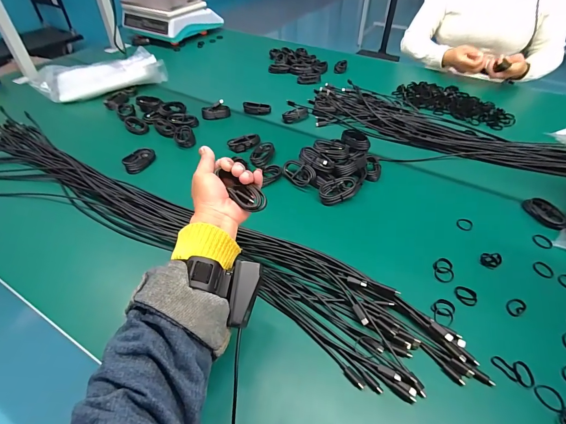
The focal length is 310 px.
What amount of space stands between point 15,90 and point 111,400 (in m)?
1.128

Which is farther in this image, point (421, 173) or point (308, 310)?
point (421, 173)

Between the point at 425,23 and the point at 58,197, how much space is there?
134.9 cm

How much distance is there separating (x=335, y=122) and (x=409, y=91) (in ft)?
0.996

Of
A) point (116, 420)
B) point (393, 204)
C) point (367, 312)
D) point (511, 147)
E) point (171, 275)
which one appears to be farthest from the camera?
point (511, 147)

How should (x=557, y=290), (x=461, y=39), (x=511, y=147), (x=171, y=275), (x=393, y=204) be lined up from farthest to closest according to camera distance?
(x=461, y=39) → (x=511, y=147) → (x=393, y=204) → (x=557, y=290) → (x=171, y=275)

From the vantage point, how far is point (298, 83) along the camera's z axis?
1.024 metres

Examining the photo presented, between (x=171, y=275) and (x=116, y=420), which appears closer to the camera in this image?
(x=116, y=420)

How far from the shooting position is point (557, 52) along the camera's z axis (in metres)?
1.074

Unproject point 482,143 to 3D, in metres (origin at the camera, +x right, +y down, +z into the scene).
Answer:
(0.455, -0.157, 0.715)

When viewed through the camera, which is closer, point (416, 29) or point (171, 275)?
point (171, 275)

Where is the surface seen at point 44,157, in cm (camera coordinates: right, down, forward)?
(-50.7, -11.6, 66.0)

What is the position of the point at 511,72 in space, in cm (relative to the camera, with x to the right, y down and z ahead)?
(71.4, -43.6, 97.7)

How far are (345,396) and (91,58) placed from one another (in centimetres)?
159.1

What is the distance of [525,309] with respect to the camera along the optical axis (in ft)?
1.448

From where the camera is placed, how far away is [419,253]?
52.5cm

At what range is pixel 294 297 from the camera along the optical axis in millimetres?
442

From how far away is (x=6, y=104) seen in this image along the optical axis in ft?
2.878

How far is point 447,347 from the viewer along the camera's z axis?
39.0 centimetres

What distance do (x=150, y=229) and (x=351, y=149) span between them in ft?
1.451

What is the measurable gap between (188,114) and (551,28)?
4.031 feet

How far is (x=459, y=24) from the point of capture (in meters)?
1.144

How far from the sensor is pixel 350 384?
36.7 centimetres
